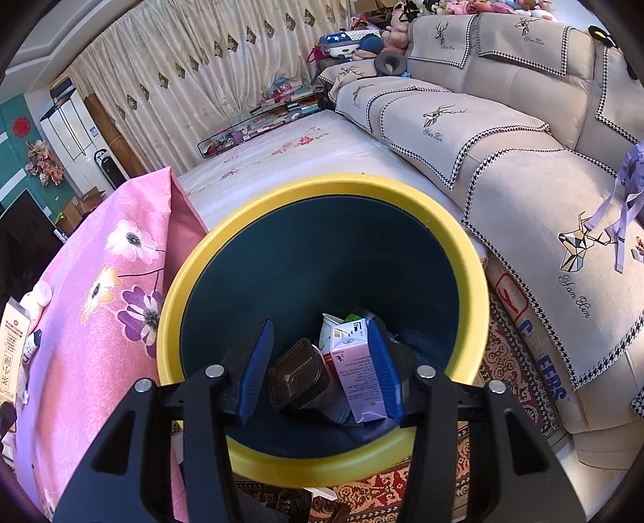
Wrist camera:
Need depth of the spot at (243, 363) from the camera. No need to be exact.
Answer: 0.08 metres
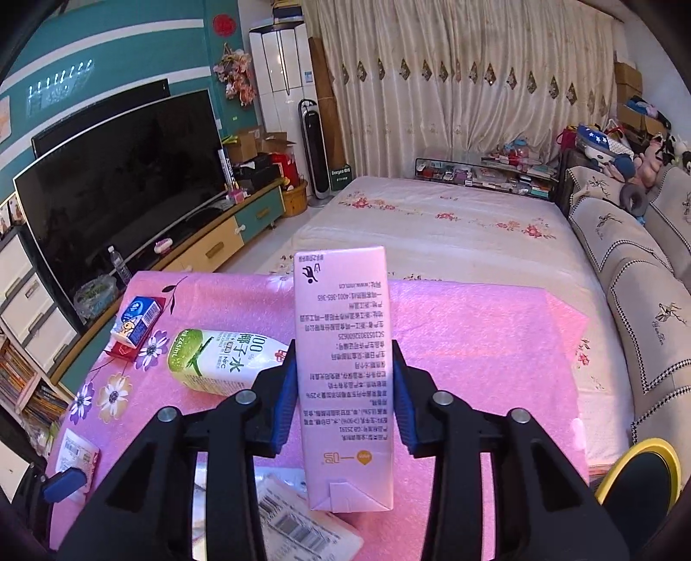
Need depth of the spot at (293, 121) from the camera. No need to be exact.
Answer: 2.05 metres
